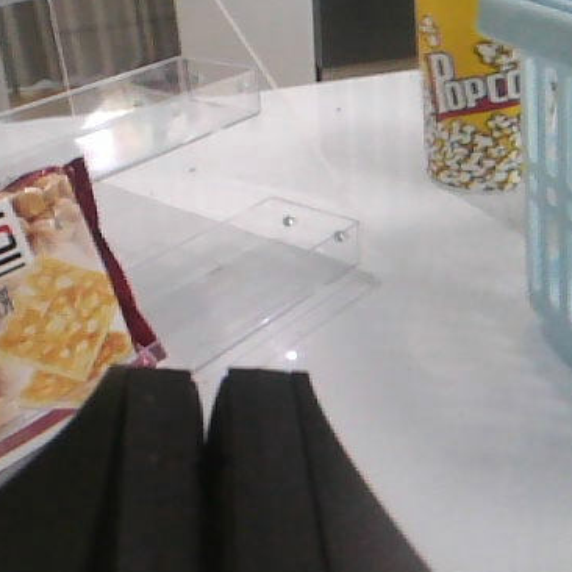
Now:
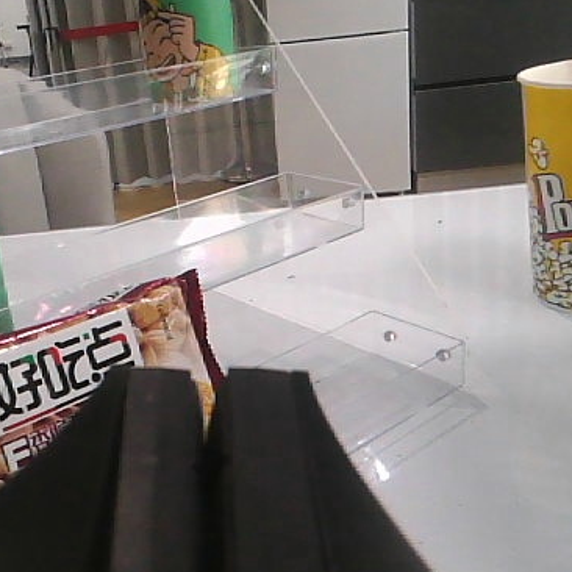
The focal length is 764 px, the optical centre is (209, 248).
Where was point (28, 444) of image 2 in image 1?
out of view
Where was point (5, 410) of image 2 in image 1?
out of view
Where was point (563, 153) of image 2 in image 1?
[452, 31]
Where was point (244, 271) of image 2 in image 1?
[137, 159]
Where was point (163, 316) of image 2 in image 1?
[50, 205]
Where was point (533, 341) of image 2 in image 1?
[425, 219]
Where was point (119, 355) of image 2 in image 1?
[3, 247]
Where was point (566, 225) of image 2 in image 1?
[456, 104]
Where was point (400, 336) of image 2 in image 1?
[299, 221]
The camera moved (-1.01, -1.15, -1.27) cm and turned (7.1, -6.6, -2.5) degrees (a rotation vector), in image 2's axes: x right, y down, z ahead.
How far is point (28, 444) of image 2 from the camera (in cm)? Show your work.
Same point in image 1: out of view, so can't triangulate
Depth ≈ 34.5 cm
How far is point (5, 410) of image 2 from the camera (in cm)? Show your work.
Same point in image 1: out of view, so can't triangulate
Depth ≈ 34.1 cm
